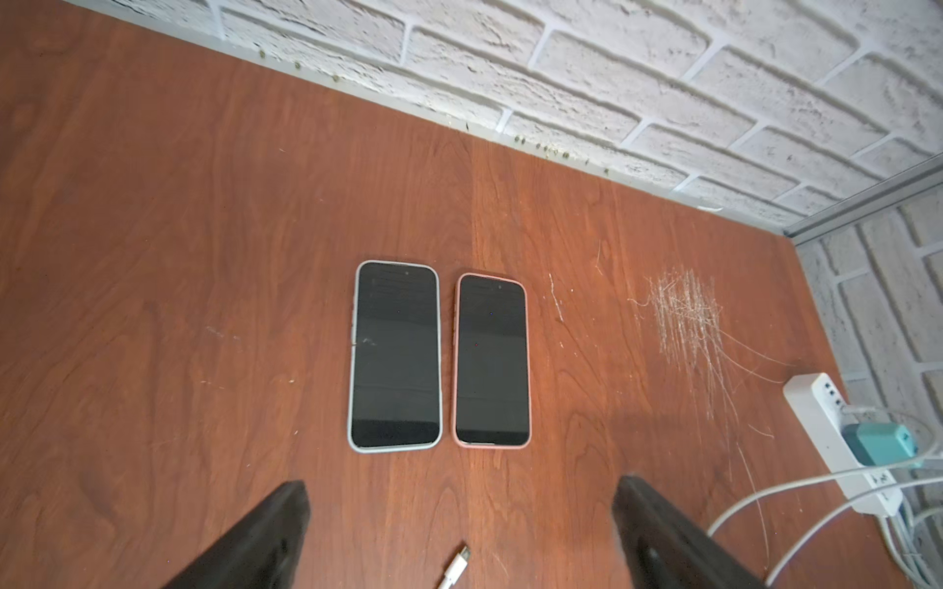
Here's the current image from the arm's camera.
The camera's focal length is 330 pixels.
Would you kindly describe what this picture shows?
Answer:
Two phones lie side by side on a scratched brown wood-look tabletop, with a white power strip and cables to the right, a white brick-patterned wall behind, and dark blurry gripper fingers at the bottom edge.
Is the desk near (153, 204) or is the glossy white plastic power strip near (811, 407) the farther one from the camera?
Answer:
glossy white plastic power strip
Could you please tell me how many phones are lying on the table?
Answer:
Two phones
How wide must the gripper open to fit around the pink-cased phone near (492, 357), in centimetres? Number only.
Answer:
7.1
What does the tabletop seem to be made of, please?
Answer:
Wood or a wood-look material
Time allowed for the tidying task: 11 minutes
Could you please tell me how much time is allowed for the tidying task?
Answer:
11 minutes
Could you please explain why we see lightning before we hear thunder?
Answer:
Light travels much faster than sound, so the flash reaches us first.
